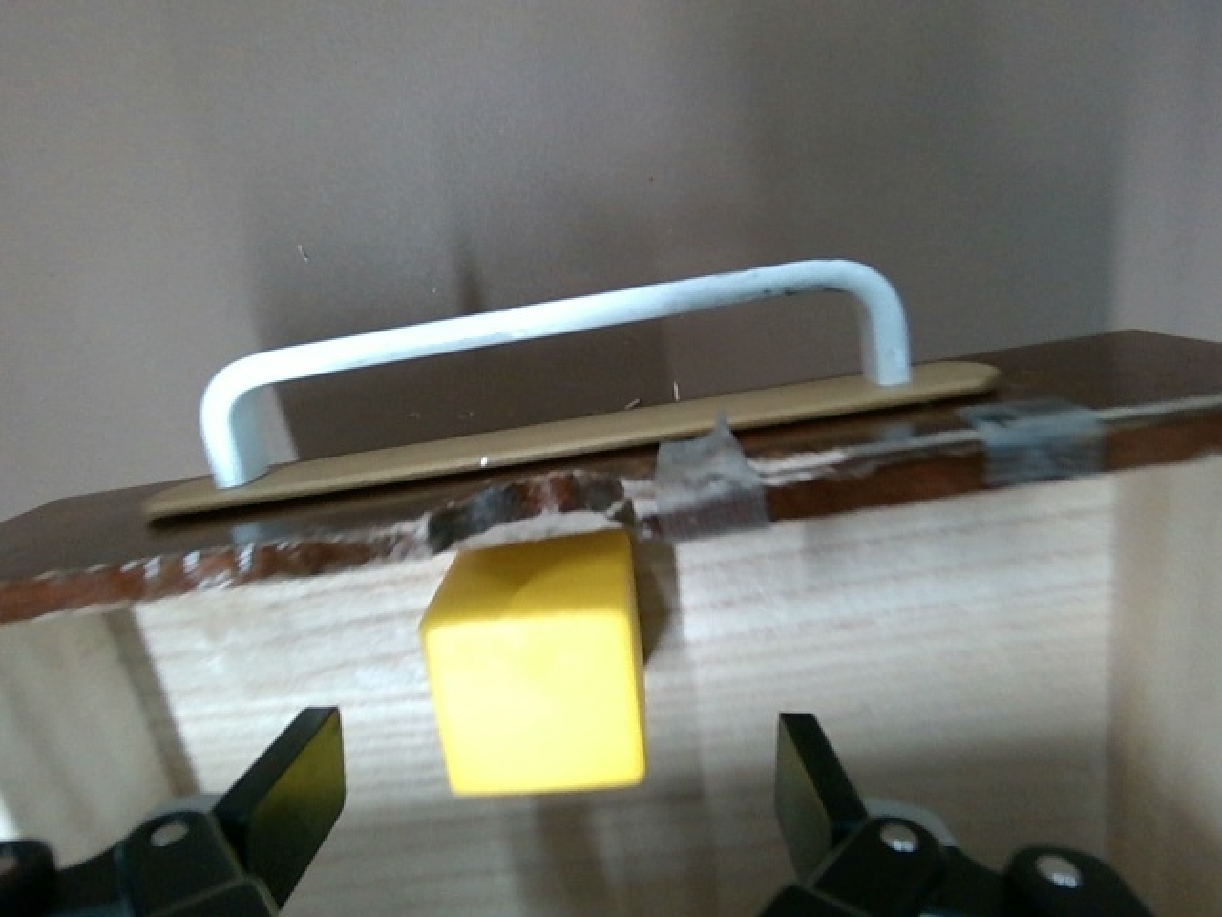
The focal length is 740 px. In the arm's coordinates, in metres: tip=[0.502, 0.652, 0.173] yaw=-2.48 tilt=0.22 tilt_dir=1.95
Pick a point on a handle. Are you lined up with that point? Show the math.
Handle: at (552, 325)
Going straight down, the gripper lands at: (574, 686)
Error right in the picture ≈ -0.004 m
Error up in the picture ≈ 0.086 m
Picture right, in the arm's axes = (cos(yaw), sin(yaw)) = (cos(-2.48), sin(-2.48)) = (-0.789, -0.614)
Picture up, in the arm's axes = (-sin(yaw), cos(yaw)) = (0.614, -0.789)
Move = error right · picture right + error up · picture up = -0.004 · (-0.789, -0.614) + 0.086 · (0.614, -0.789) = (0.056, -0.065) m
Target = tip + move = (0.502, 0.652) + (0.056, -0.065) = (0.558, 0.587) m
Distance to move = √(0.056² + (-0.065)²) = 0.086 m
Lined up (within 0.02 m)? 0.086 ≥ 0.02, so no
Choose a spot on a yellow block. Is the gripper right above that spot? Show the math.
Yellow block: at (537, 660)
Going straight down, the gripper lands at: (574, 686)
Error right in the picture ≈ -0.009 m
Error up in the picture ≈ 0.007 m
Picture right, in the arm's axes = (cos(yaw), sin(yaw)) = (cos(-2.48), sin(-2.48)) = (-0.789, -0.614)
Picture up, in the arm's axes = (-sin(yaw), cos(yaw)) = (0.614, -0.789)
Move = error right · picture right + error up · picture up = -0.009 · (-0.789, -0.614) + 0.007 · (0.614, -0.789) = (0.011, 0.000) m
Target = tip + move = (0.502, 0.652) + (0.011, 0.000) = (0.513, 0.652) m
Distance to move = √(0.011² + 0.000²) = 0.011 m
Lined up (within 0.02 m)? 0.011 < 0.02, so yes
